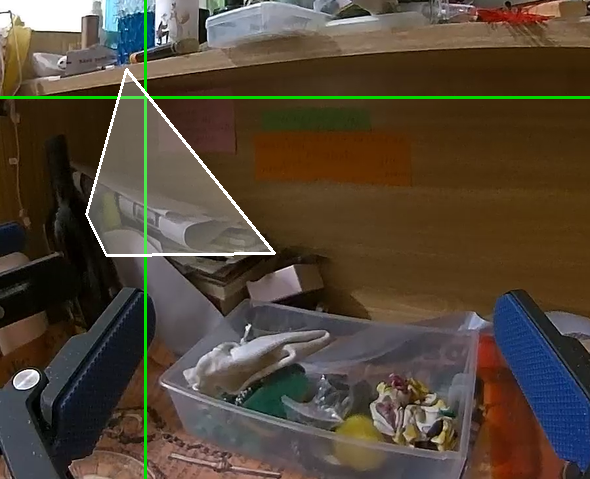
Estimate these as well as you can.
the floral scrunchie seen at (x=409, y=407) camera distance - 29 cm
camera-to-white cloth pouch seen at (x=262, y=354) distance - 34 cm
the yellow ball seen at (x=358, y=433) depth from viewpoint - 28 cm
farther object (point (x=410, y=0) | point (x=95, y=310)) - point (x=95, y=310)
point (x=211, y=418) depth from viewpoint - 32 cm
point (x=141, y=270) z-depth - 47 cm
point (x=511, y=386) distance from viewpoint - 38 cm
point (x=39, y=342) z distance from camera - 44 cm
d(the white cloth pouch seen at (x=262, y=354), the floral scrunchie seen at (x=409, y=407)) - 13 cm
